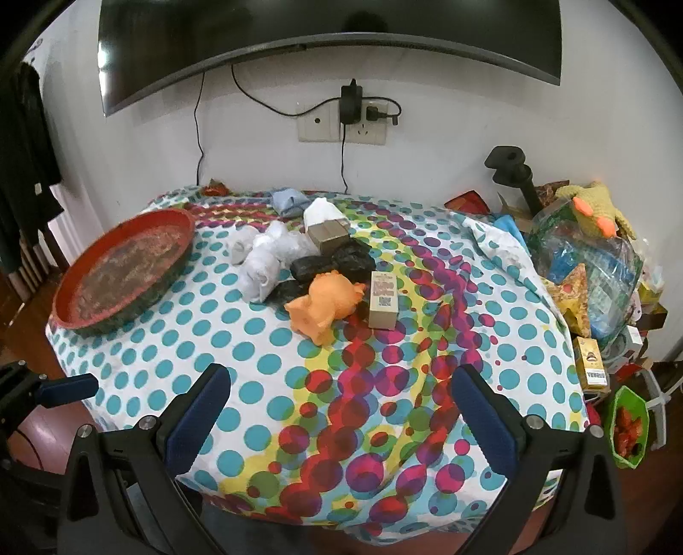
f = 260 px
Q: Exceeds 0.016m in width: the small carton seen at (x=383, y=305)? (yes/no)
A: yes
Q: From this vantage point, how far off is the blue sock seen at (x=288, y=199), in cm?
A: about 41.7cm
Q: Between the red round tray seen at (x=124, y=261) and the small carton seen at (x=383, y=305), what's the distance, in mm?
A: about 482mm
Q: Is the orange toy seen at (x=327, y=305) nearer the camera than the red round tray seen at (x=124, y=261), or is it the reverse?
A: the orange toy
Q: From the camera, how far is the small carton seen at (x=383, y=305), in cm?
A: about 26.1cm
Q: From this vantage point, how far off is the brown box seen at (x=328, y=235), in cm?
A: about 33.0cm
